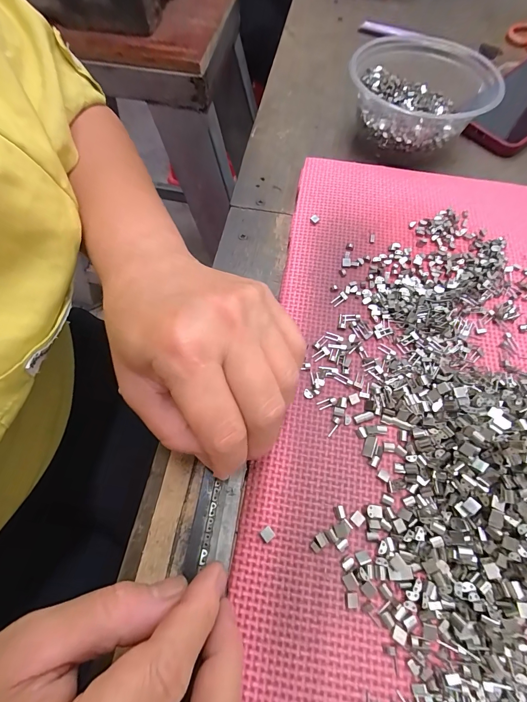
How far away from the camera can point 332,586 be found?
165 millimetres

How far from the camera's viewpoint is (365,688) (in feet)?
0.488

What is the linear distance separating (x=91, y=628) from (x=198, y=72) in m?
0.631

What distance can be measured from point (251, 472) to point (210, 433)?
75 millimetres

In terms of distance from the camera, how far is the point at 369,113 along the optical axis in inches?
11.87

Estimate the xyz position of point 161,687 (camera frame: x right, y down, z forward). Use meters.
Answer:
(-0.032, 0.107, 0.101)

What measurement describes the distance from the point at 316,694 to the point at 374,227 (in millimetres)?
298

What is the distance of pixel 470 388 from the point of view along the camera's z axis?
0.201 m

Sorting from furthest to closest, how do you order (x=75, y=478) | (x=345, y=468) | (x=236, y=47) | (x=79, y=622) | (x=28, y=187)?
(x=236, y=47) > (x=75, y=478) > (x=345, y=468) > (x=28, y=187) > (x=79, y=622)

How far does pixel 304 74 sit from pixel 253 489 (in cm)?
47.7

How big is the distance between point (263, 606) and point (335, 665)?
0.041 metres

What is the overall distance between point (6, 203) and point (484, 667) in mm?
310

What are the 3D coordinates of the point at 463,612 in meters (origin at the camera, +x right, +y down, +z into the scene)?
(0.099, 0.129, 0.157)

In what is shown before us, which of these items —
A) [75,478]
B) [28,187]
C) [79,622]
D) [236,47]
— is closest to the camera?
[79,622]

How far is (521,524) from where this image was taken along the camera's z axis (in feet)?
0.532

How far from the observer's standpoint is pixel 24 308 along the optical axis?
16.5 centimetres

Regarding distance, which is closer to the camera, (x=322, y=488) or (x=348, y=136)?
(x=322, y=488)

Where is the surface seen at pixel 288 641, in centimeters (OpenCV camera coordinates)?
(1.2, 14.2, 15.5)

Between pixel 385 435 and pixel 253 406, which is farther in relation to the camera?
pixel 385 435

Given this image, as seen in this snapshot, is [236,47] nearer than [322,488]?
No

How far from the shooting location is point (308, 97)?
0.381 m

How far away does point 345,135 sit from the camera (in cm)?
34.3

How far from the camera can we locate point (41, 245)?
0.538ft
